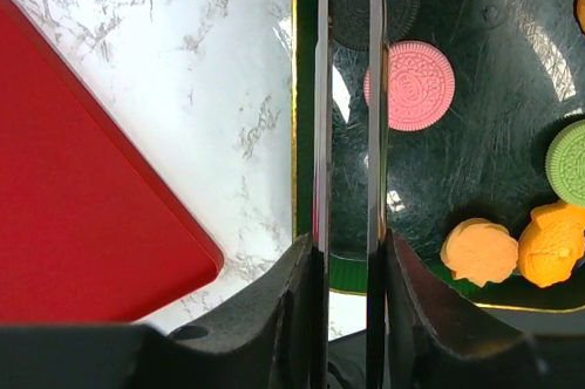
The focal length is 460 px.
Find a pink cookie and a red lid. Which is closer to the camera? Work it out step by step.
Pink cookie: pixel (421, 74), depth: about 22.4 cm
Red lid: pixel (82, 237), depth: about 29.2 cm
Compare the depths: 22.4 < 29.2
Answer: pink cookie
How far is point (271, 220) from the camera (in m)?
0.279
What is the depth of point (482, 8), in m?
0.216
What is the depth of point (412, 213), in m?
0.266
